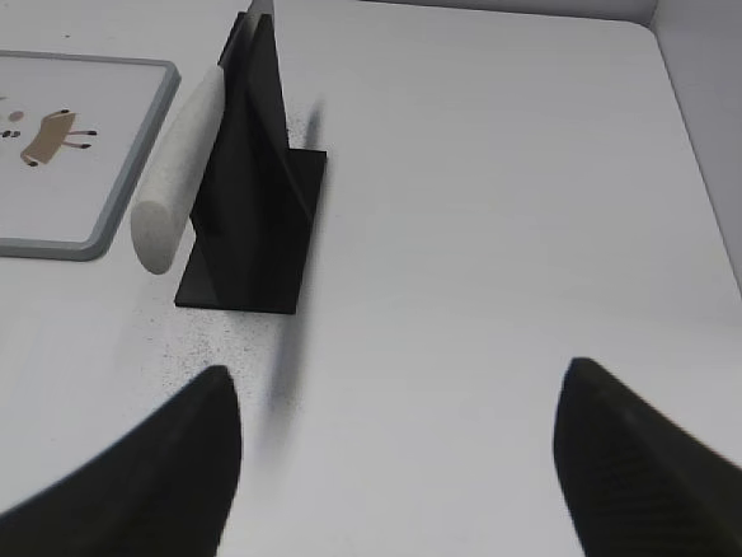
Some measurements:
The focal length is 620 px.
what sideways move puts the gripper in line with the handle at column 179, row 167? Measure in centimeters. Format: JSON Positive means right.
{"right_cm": -9.6}
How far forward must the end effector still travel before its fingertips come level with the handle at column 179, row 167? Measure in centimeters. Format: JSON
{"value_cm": 17.8}
